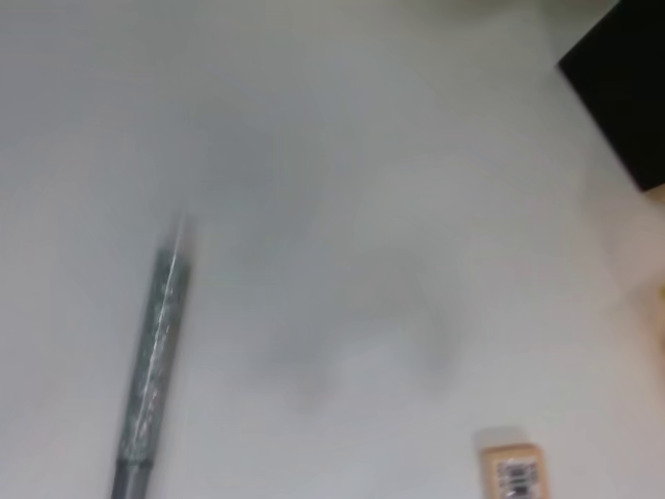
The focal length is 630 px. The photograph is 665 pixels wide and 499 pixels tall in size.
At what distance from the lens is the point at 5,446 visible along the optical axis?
0.24 meters

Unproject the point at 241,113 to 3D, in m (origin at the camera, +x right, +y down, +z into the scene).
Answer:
(-0.043, -0.060, 0.275)

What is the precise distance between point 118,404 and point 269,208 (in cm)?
9.9

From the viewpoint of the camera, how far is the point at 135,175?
26.6 centimetres

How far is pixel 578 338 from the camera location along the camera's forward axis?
0.27m

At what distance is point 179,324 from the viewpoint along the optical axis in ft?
0.84

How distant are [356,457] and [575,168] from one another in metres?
0.16

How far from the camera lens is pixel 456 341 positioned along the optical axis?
0.879ft

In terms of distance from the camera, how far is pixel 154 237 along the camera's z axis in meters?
0.26

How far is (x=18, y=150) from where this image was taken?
26.3 centimetres

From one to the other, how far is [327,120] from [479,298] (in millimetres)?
103

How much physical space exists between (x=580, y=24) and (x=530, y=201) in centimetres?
9.1

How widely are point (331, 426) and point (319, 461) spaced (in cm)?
1.4

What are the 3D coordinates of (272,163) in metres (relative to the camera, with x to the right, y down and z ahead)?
(-0.029, -0.038, 0.273)

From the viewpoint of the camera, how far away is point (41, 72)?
0.27 metres

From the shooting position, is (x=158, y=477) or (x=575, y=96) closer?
(x=158, y=477)

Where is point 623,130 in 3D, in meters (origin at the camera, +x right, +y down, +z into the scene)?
(0.122, -0.052, 0.273)

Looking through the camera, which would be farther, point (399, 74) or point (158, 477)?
point (399, 74)

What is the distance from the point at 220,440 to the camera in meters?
0.25

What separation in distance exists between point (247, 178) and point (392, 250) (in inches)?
2.74
